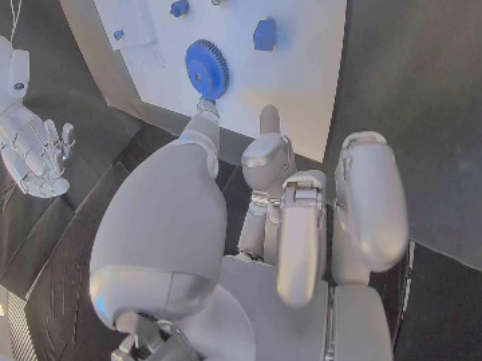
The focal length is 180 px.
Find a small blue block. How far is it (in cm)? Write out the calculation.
Position in the image: (265, 32)
Opposite edges: (264, 20), (264, 50)
Apparent span = 50 - 20 = 30 px
Actual span ≈ 2.1 cm
Distance = focal length · actual span / apparent span = 180 · 2.1 / 30 = 12.6 cm
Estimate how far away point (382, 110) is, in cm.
12.2
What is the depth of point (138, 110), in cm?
45.8
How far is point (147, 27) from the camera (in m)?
0.21
